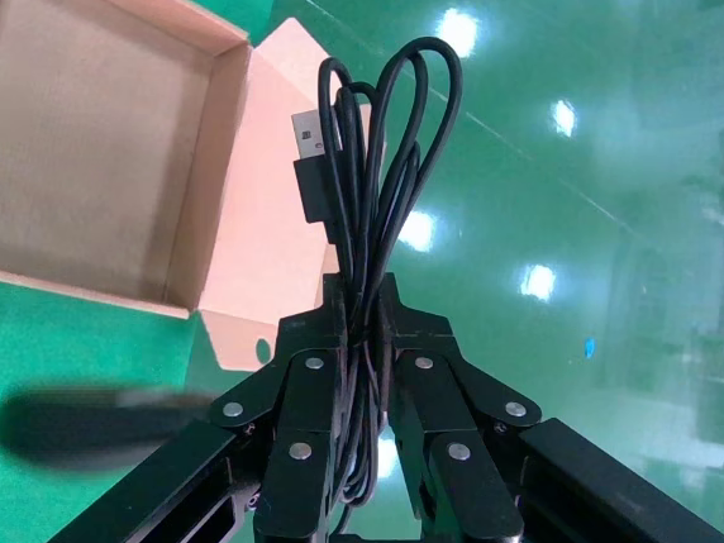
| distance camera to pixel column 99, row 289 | 390mm |
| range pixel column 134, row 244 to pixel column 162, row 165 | 66mm |
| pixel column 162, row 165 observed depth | 420mm |
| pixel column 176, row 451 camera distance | 88mm |
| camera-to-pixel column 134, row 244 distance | 406mm |
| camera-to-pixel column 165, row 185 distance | 421mm |
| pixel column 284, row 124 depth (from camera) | 481mm |
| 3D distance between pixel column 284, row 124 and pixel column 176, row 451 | 425mm |
